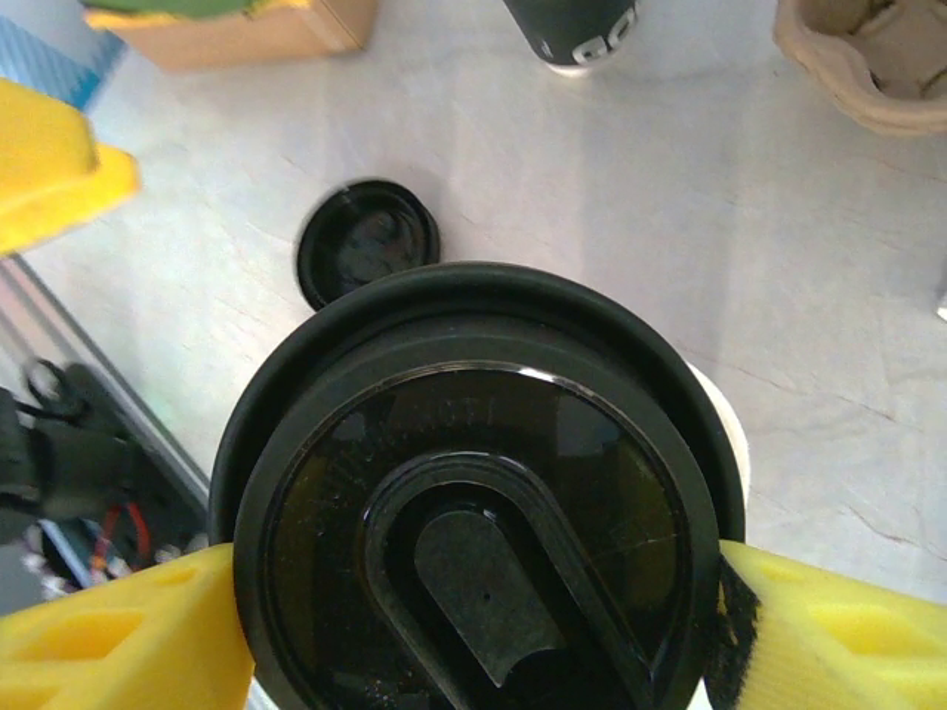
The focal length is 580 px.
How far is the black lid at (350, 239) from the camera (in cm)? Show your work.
Real size ≈ 8.6 cm
Opposite edges: (297, 261), (425, 210)
Size in the image = √((425 - 297)² + (261 - 210)²) = 138 px
Distance = focal length × real size / size in the image = 580 × 8.6 / 138 = 36.1 cm
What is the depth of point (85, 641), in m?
0.07
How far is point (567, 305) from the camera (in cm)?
9.1
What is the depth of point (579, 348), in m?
0.09
